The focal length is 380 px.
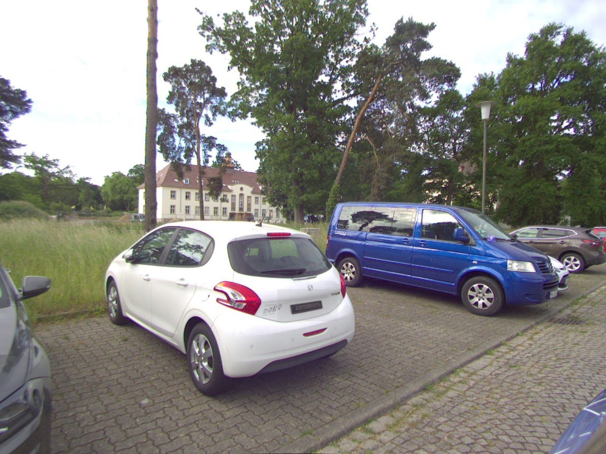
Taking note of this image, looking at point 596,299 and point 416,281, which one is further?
point 596,299

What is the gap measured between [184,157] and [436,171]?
32.5 metres

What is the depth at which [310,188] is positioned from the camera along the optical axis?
3982 cm

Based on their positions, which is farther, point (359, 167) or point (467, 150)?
point (467, 150)

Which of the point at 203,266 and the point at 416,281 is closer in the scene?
the point at 203,266

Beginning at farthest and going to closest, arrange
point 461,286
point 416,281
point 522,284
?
point 416,281, point 461,286, point 522,284

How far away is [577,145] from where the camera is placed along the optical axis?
4543 cm

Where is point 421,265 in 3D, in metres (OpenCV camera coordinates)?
(2.34, 0.73, 7.51)

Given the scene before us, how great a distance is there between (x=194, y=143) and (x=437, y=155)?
30.8 meters

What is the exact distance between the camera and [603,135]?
45634 millimetres

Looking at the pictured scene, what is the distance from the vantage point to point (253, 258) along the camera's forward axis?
3.48 meters

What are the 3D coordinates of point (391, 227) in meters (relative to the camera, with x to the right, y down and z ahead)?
(1.90, 0.02, 8.14)

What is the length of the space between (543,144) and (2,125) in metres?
59.4

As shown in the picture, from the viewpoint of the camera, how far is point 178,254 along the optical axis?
12.8 feet

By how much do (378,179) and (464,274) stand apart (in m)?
29.2

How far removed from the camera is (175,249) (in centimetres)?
406

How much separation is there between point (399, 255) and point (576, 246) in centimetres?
914

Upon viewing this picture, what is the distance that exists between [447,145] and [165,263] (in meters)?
46.5

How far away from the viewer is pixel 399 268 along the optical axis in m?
7.85

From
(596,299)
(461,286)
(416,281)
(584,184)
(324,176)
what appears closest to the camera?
(461,286)

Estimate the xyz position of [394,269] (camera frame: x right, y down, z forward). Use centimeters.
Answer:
(191, 86, 794)

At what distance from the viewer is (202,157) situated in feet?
164

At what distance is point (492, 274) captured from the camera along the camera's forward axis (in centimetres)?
697
